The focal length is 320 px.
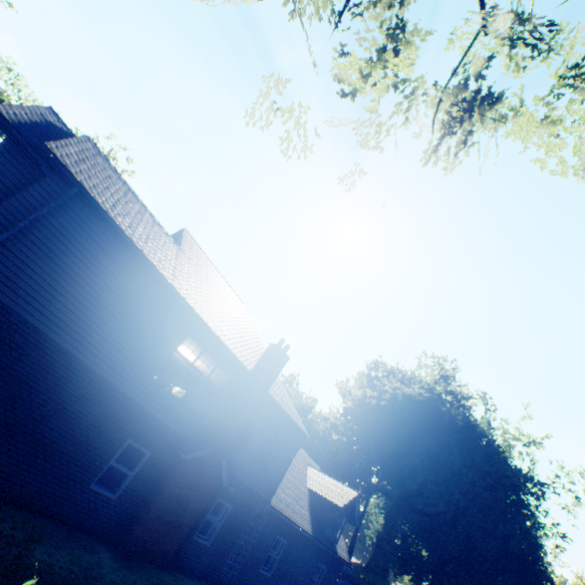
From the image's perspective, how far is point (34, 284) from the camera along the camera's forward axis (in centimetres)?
835

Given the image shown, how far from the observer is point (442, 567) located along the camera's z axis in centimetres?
4984

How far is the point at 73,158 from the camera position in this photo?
30.2 ft

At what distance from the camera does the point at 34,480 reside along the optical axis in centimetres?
845

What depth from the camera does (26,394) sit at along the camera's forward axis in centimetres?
828

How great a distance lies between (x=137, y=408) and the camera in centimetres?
1036

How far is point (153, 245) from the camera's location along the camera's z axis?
1129cm

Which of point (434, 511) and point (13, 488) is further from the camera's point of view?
point (434, 511)

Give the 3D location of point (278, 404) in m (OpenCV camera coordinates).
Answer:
(-0.67, 5.26, 14.83)

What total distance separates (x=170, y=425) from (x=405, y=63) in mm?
11934

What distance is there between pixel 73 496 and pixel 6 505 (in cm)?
176

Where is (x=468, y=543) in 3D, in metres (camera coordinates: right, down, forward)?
(24.49, 35.00, 43.79)

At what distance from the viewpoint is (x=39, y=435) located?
851cm

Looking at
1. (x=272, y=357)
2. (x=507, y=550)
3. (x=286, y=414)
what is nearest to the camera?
(x=272, y=357)

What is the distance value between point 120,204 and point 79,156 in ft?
5.45

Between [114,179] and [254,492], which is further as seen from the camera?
[254,492]

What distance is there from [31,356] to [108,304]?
2.26 m

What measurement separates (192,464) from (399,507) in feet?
147

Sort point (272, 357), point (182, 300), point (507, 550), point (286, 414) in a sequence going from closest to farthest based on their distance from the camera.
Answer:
point (182, 300), point (272, 357), point (286, 414), point (507, 550)

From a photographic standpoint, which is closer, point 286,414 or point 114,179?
point 114,179

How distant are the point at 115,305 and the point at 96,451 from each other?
447 centimetres

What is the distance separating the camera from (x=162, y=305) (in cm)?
1088

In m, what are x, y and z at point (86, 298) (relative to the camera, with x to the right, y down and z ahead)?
(-6.01, 0.19, 9.22)
